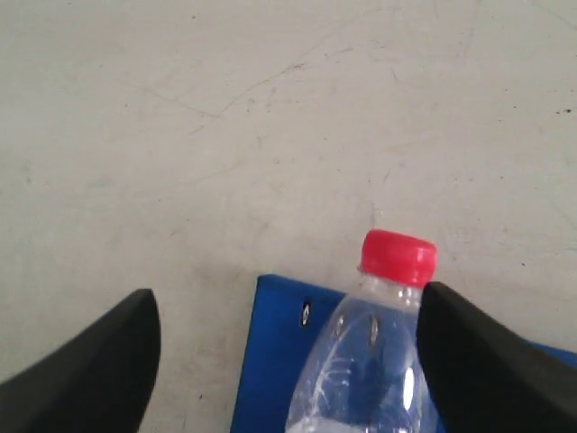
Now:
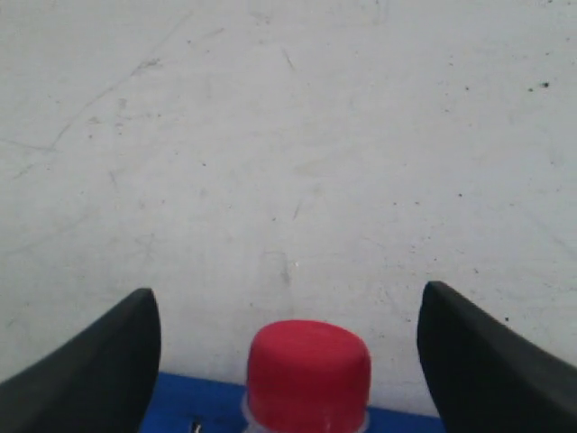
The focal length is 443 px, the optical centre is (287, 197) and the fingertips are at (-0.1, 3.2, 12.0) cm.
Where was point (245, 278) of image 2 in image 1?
[344, 218]
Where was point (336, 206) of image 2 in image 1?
[414, 176]
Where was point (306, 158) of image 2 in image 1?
[397, 142]
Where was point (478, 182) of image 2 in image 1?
[514, 170]
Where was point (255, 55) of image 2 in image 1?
[371, 68]
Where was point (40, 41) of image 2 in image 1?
[219, 42]
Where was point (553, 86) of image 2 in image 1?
[573, 112]
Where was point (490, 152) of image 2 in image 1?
[525, 151]
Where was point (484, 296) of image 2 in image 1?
[510, 248]
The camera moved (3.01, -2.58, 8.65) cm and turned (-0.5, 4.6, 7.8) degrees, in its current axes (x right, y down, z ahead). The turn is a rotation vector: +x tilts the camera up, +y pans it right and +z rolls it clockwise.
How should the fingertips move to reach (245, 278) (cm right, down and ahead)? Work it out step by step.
In image 1: (344, 218)
Lens distortion: small
With the camera's turn undone = (344, 218) rotated by (0.5, -4.6, -7.8) degrees = (310, 209)
Parallax in y = 209 - 278 = -69 px
Pixels from centre = 209 - 197 = 12 px
Depth = (focal length × move down - pixels from centre × move ahead) / parallax = (443 × (-2.58) - 12 × 8.65) / (-69) = (-1142.94 - 103.8) / (-69) = -1246.74 / (-69) = 18.1 cm
Right of the camera = (x - centre x) × depth / focal length = (245 - 287) × 18.1 / 443 = -1.7 cm
Down from the camera = (y - centre y) × depth / focal length = (278 - 197) × 18.1 / 443 = 3.3 cm
From the fingertips = (right, down, depth) - fingertips = (-1.7, 3.3, 18.1) - (-0.1, 3.2, 12.0) = (-1.6, 0.1, 6.1) cm
Between the fingers? no
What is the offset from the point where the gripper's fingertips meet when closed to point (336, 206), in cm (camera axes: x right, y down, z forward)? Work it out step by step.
In image 1: (414, 176)
Lens distortion: small
With the camera's turn undone = (414, 176) rotated by (0.5, -4.6, -7.8) degrees = (372, 158)
Parallax in y = 158 - 206 = -48 px
Pixels from centre = 158 - 197 = -39 px
Depth = (focal length × move down - pixels from centre × move ahead) / parallax = (443 × (-2.58) - (-39) × 8.65) / (-48) = (-1142.94 - (-337.35)) / (-48) = -805.59 / (-48) = 16.8 cm
Right of the camera = (x - centre x) × depth / focal length = (336 - 287) × 16.8 / 443 = 1.9 cm
Down from the camera = (y - centre y) × depth / focal length = (206 - 197) × 16.8 / 443 = 0.3 cm
From the fingertips = (right, down, depth) - fingertips = (1.9, 0.3, 16.8) - (-0.1, 3.2, 12.0) = (2.0, -2.9, 4.8) cm
Between the fingers? no
